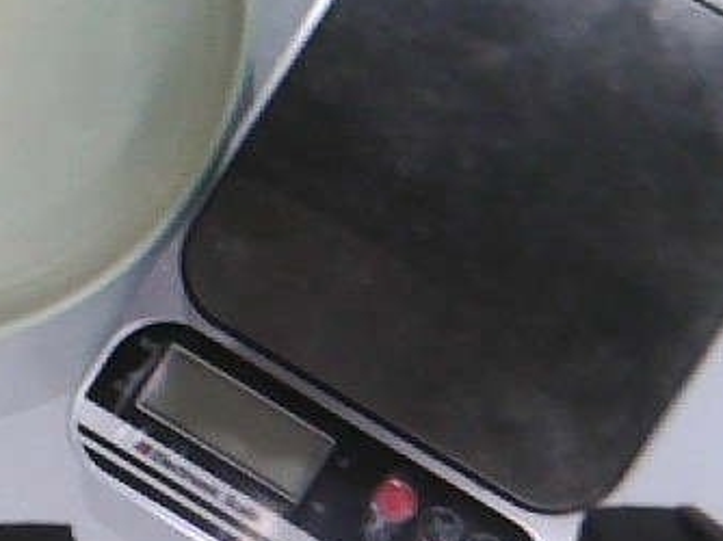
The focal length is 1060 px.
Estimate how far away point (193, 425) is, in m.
0.302
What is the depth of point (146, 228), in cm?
30.0
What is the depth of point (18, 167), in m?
0.326
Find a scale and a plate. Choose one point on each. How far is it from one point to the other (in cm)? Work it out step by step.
Scale: at (516, 172), depth ≈ 28.7 cm
Plate: at (74, 124), depth ≈ 32.6 cm
Difference across the image ≈ 12.9 cm
Depth difference = 32.6 - 28.7 = 3.9 cm
Distance = √(difference across the image² + depth difference²) = √(12.9² + 3.9²) = 13.5 cm
